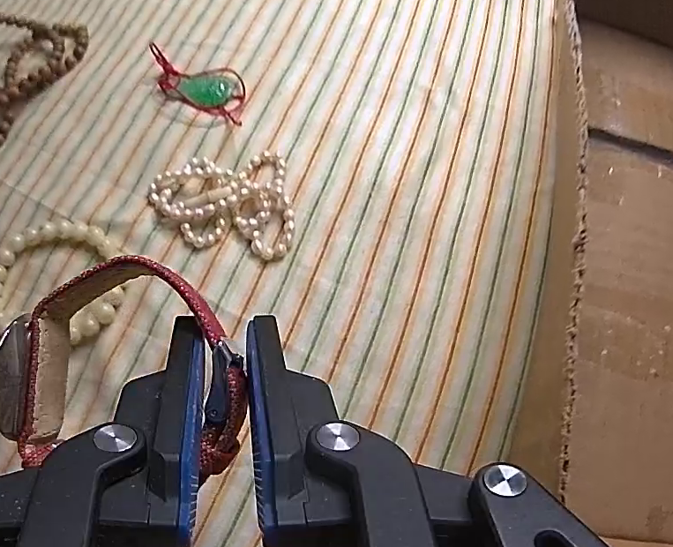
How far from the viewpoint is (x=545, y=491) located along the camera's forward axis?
7.3cm

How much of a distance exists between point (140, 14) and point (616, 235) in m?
0.25

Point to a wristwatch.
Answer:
(51,374)

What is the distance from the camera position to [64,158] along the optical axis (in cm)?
21.4

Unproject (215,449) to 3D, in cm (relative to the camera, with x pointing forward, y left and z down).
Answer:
(10.7, 2.4, 3.7)

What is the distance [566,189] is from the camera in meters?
0.17

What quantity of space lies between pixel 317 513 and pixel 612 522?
0.14 metres

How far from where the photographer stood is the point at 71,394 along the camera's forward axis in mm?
177

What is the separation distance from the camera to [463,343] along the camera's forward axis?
0.19 meters

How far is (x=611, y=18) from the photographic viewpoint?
0.775ft

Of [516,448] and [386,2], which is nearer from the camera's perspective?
[516,448]

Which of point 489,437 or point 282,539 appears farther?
point 489,437

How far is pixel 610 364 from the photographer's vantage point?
0.18m

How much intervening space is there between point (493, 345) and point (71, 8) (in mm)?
275

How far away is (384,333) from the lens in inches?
7.41

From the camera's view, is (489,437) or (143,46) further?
(143,46)

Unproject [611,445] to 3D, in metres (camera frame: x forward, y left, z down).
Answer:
(0.167, -0.098, 0.062)

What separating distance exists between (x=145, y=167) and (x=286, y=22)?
0.10 m

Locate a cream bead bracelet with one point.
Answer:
(25, 255)

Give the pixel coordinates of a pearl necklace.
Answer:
[228,206]
